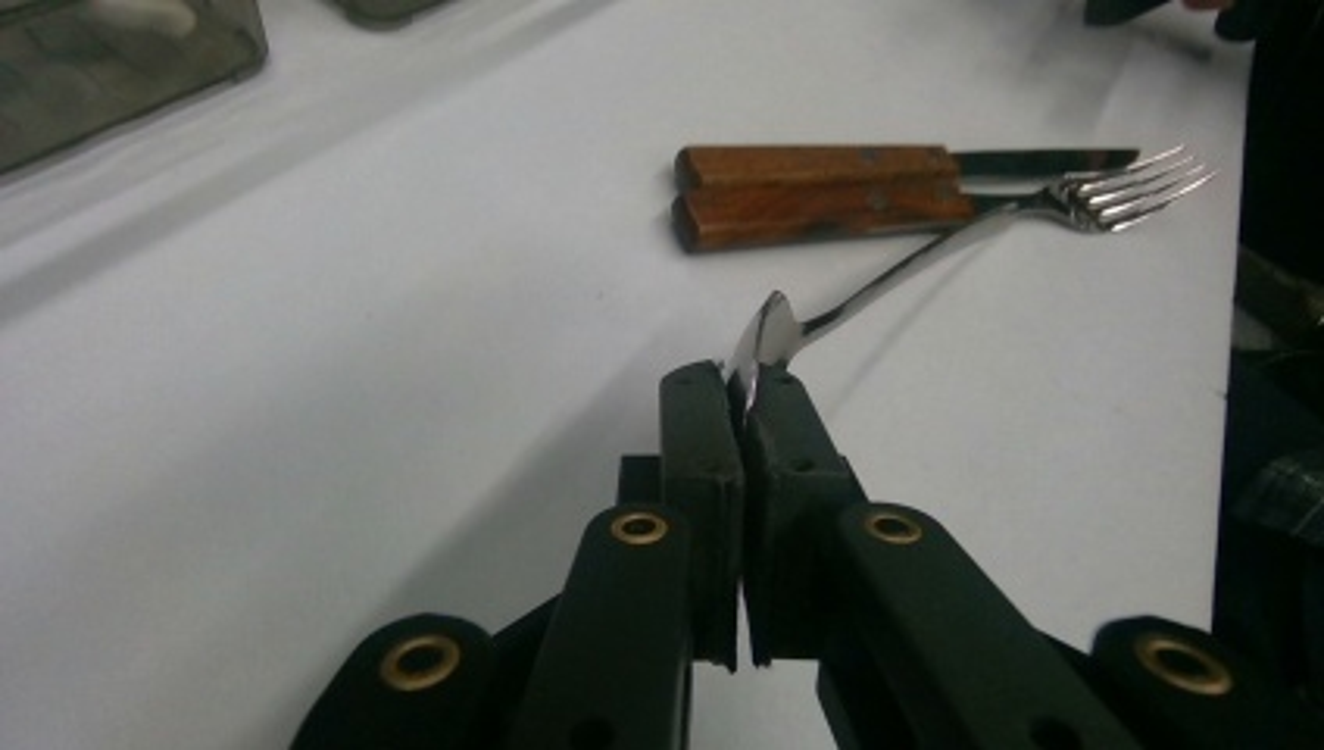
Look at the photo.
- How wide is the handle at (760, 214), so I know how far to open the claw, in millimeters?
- That'd be about 16 millimeters.
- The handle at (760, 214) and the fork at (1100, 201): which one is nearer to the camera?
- I'd say the handle.
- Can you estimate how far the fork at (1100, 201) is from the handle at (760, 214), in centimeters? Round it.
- ~14 centimeters
